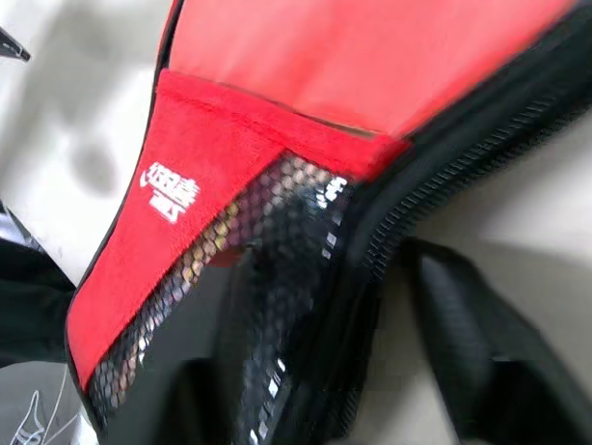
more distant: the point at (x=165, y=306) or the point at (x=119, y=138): the point at (x=119, y=138)
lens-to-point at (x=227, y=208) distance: 10.5 cm
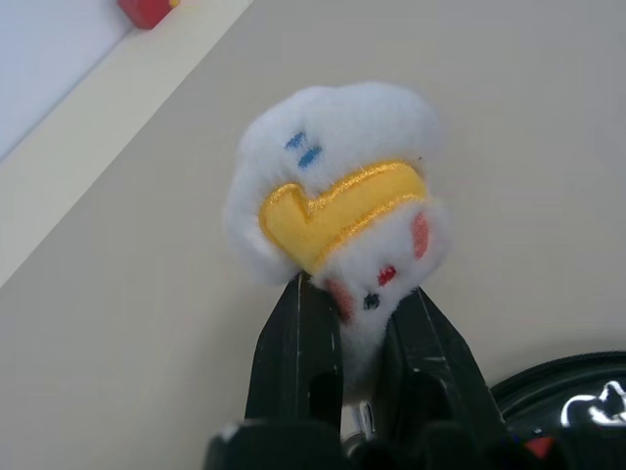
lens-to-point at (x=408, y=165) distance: 7.4 cm
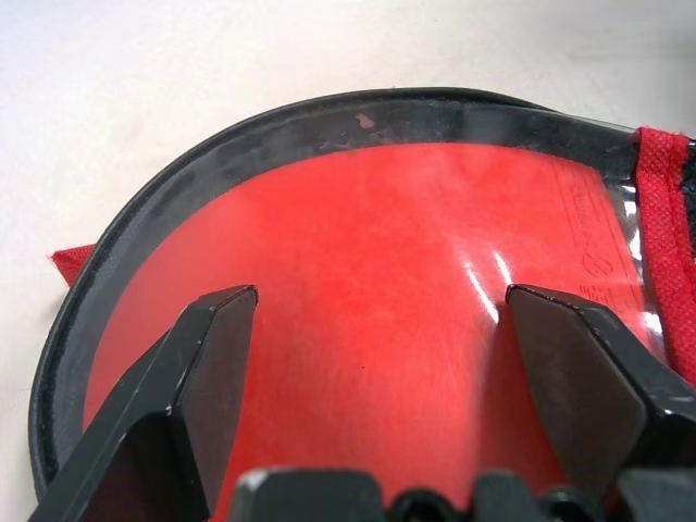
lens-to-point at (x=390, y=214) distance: 12.7 cm
